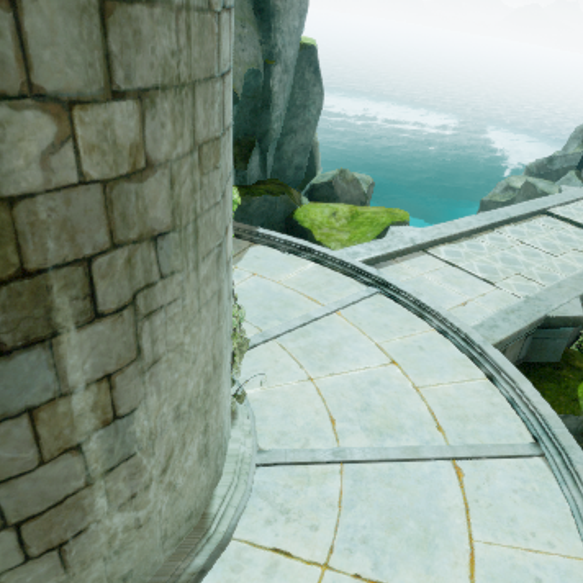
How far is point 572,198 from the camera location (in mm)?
16866

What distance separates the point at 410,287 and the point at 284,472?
5.17m

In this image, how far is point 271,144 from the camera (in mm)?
14447

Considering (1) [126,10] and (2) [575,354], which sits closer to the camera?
(1) [126,10]

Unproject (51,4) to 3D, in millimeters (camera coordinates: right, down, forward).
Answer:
(-966, -1165, 2489)

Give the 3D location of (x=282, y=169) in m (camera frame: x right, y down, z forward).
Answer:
(-0.15, -3.50, 16.21)

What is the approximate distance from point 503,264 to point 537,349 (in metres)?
2.67

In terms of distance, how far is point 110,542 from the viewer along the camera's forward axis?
12.8 ft

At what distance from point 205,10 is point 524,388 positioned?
20.6 ft

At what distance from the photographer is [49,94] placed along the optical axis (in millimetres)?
2597

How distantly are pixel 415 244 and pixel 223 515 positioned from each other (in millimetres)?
8364

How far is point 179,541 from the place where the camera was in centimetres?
474

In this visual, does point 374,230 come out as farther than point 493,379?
Yes

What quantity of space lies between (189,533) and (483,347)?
5.43 meters

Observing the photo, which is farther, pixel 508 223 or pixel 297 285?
pixel 508 223

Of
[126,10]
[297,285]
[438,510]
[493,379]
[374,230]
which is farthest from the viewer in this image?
[374,230]

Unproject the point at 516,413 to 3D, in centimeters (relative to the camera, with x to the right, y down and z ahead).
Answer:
(322, 174, 699)

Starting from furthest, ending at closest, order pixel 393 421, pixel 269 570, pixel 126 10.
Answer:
pixel 393 421
pixel 269 570
pixel 126 10

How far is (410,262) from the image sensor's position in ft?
38.2

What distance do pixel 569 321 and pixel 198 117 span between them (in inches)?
338

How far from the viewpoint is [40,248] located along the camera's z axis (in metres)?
2.78

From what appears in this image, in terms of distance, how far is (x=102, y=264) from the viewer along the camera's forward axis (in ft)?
10.1

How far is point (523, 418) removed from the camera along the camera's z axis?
6861mm
